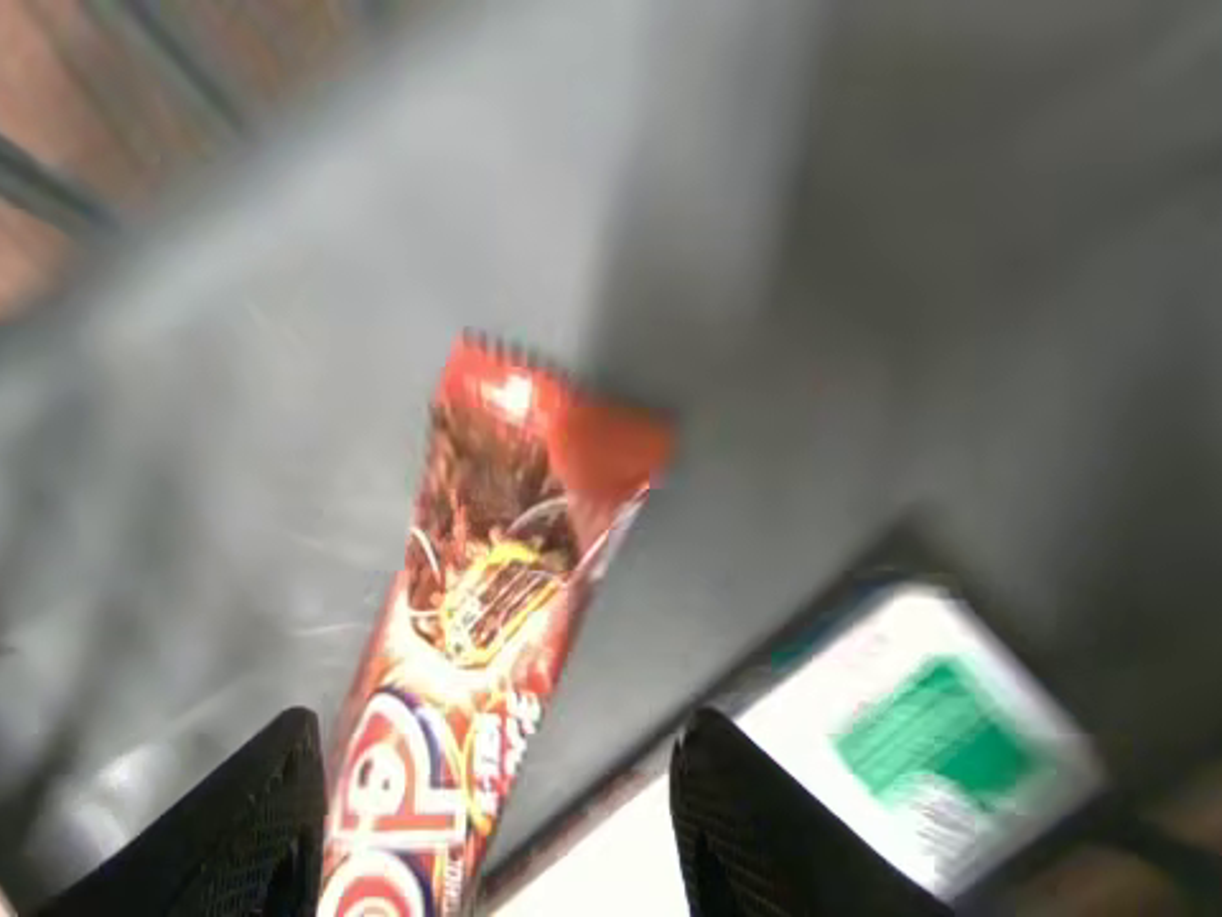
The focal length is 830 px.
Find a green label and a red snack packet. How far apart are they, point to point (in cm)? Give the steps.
Green label: pixel (930, 734), depth ≈ 17.2 cm
Red snack packet: pixel (546, 459), depth ≈ 18.1 cm
Gap in the image plane ≈ 9.9 cm
Depth gap = 18.1 - 17.2 = 0.9 cm
Distance = √(gap in the image plane² + depth gap²) = √(9.9² + 0.9²) = 9.9 cm
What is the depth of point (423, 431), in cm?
19.4
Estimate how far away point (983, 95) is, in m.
0.185
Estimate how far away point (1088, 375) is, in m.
0.184
